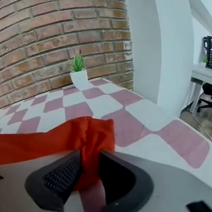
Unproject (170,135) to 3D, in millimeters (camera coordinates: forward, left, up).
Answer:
(134, -106, -46)

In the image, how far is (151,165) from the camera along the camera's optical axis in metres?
0.068

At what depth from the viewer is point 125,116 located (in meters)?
0.183

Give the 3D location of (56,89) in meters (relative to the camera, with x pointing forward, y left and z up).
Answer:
(0.390, 0.235, 0.079)

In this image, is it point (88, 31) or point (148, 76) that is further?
point (148, 76)

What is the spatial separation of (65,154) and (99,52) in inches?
18.30

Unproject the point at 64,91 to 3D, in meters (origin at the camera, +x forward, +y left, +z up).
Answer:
(0.358, 0.176, 0.065)

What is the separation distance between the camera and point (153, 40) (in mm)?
350

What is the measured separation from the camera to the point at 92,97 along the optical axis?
0.897 feet

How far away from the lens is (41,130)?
163 millimetres

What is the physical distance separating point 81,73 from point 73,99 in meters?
0.122

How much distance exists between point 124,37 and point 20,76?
57.0 cm

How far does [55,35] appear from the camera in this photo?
0.987ft

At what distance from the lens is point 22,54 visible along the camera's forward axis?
0.866 feet

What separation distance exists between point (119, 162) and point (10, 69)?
0.524 m

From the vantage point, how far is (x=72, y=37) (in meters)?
0.335

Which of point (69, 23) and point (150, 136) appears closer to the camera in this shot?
point (150, 136)

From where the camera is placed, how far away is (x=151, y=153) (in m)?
0.114

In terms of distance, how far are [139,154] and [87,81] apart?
321 mm

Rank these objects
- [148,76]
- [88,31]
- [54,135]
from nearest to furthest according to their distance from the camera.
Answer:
[54,135] < [88,31] < [148,76]

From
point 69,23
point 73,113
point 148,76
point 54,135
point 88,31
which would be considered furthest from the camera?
point 148,76

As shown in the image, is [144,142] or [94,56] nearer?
[144,142]

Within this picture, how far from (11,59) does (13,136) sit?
374 mm
